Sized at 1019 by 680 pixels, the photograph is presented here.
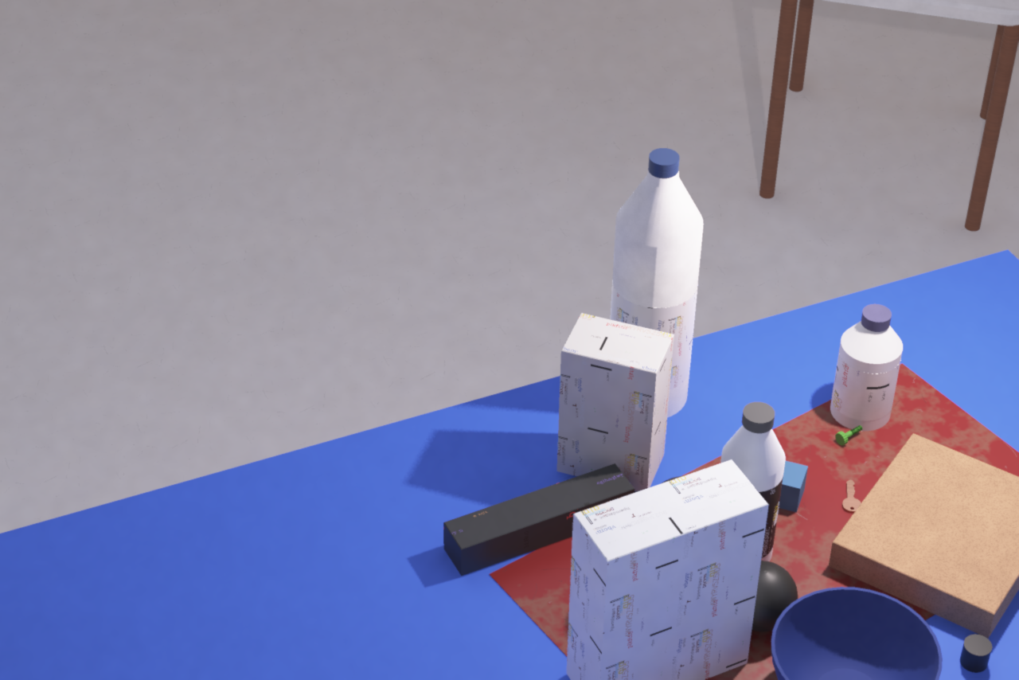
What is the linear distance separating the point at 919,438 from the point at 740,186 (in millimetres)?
1685

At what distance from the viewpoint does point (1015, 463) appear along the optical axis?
6.633ft

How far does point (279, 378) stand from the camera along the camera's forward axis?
10.512 feet

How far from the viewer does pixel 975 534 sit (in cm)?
189.2

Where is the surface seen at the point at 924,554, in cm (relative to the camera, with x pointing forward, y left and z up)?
(187.1, -40.2, -20.8)

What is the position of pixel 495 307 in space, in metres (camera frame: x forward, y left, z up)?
(3.353, 0.024, 0.056)

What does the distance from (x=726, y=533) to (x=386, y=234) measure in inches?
75.51

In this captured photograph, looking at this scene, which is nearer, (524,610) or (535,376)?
(524,610)

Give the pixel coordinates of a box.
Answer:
(666, 580)

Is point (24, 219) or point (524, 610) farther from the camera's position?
point (24, 219)

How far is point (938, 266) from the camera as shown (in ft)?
11.336

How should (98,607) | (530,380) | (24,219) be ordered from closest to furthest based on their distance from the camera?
(98,607)
(530,380)
(24,219)

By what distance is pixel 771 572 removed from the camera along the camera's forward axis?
5.931 feet

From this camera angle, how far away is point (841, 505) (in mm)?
1971

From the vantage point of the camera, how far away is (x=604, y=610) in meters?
1.659

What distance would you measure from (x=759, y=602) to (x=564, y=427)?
0.287 m

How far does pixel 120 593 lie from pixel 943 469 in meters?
0.830

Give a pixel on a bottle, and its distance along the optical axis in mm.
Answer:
(660,263), 1932 mm

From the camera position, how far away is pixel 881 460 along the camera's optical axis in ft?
6.635
